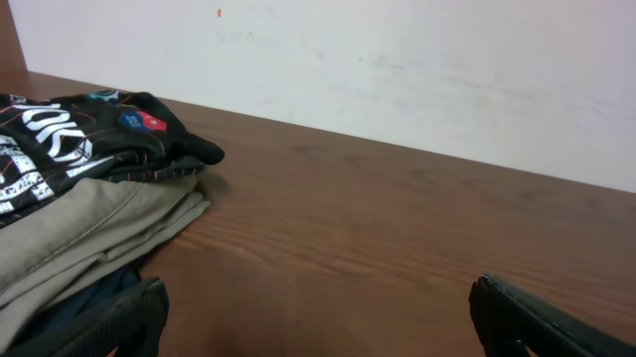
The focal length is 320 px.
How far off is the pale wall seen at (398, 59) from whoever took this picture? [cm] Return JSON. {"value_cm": 54.3}
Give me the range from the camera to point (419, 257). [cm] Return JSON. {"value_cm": 37.0}
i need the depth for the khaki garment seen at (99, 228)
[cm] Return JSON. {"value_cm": 23.2}
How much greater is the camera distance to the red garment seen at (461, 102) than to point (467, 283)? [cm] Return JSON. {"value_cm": null}
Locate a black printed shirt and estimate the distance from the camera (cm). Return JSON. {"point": [89, 139], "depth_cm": 25.6}
